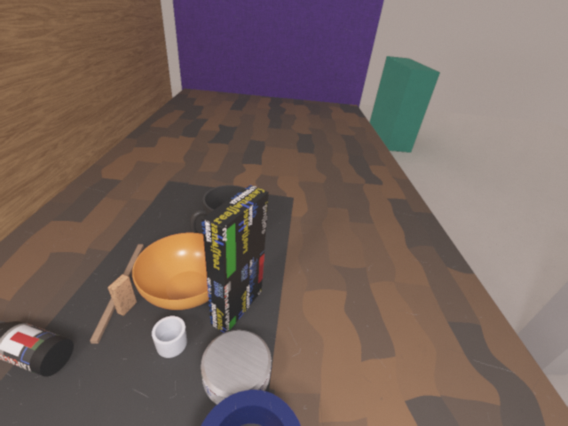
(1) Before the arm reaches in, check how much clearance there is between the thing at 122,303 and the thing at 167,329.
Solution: 7.0 cm
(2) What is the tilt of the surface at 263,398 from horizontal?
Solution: 0°
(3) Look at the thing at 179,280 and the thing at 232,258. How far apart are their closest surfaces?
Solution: 0.7 cm
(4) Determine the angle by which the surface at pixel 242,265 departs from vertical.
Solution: 0°
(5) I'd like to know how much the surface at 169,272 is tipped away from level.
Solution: 30°
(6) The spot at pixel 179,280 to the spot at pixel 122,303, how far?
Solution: 9.2 cm
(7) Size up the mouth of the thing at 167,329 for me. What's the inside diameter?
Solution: 3.4 cm
